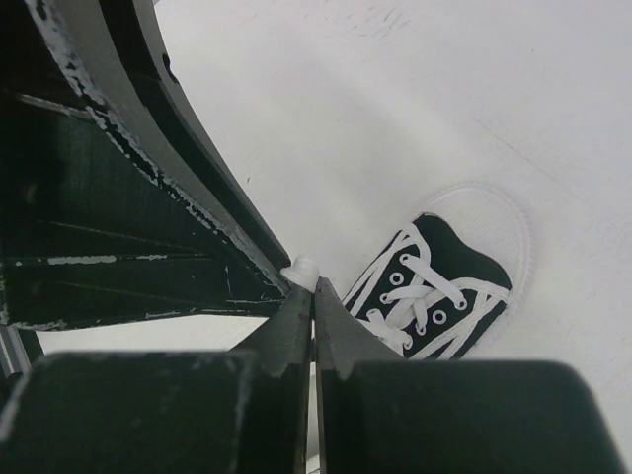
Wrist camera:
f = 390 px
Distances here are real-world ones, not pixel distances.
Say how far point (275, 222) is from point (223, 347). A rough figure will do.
11 centimeters
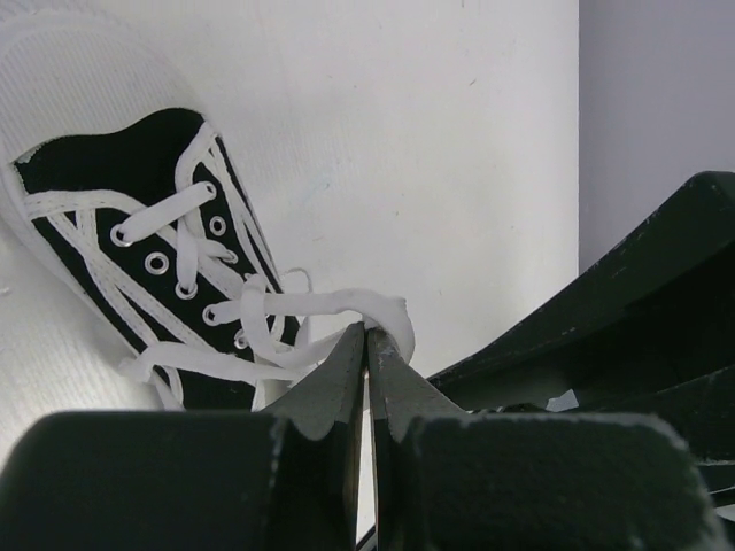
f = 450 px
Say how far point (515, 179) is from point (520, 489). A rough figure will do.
52 centimeters
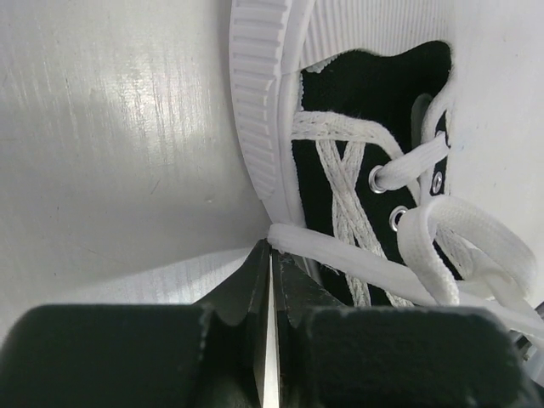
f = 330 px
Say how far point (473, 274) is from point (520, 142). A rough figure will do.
23 centimeters
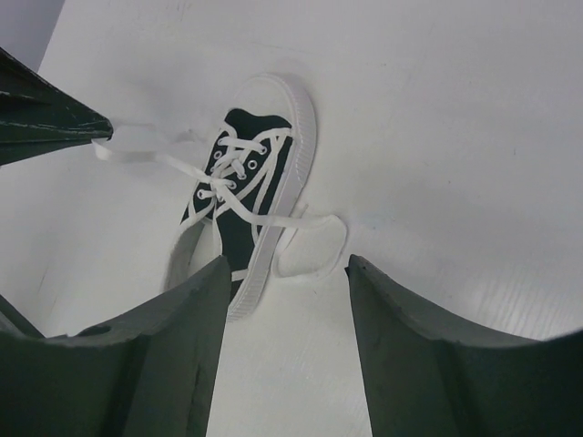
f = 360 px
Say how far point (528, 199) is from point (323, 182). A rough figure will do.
17 centimeters
